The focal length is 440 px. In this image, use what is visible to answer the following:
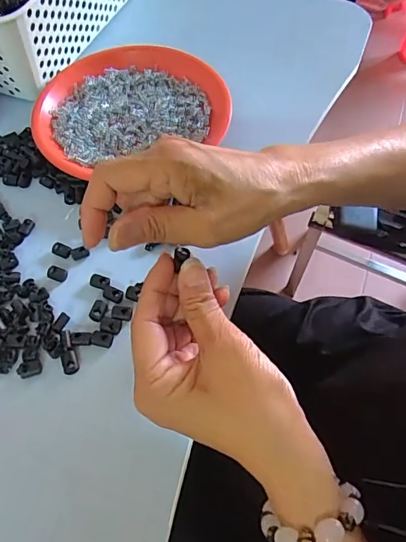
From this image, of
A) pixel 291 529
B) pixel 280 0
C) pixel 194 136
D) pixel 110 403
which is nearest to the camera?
pixel 291 529

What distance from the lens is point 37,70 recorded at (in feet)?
1.38

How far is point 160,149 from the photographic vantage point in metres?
0.25

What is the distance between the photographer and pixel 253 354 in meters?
0.25

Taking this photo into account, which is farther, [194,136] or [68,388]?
[194,136]

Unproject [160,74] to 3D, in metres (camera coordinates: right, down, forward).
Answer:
(-0.046, -0.215, 0.456)

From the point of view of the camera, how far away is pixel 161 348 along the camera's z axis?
25.9cm

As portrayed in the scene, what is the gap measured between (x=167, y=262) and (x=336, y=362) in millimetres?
268

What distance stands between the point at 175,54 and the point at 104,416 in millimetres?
362

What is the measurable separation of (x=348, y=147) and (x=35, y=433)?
289mm

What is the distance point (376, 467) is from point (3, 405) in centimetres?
28.1

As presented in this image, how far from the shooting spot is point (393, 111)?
1.40 meters

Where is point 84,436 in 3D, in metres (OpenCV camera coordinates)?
(-0.079, 0.106, 0.305)

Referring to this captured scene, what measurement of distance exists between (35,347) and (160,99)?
0.896 ft

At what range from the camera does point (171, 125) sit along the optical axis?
424 mm

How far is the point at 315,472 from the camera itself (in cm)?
24.3

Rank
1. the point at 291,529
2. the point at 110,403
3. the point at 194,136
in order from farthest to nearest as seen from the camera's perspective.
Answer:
the point at 194,136
the point at 110,403
the point at 291,529

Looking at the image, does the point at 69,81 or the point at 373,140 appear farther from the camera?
the point at 69,81

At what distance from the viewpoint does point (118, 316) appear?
0.34 m

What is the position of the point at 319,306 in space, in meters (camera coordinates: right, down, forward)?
(0.137, 0.039, 0.567)

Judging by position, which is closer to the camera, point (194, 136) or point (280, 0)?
point (194, 136)

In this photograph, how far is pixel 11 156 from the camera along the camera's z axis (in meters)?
0.41

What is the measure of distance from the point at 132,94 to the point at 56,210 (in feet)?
0.51
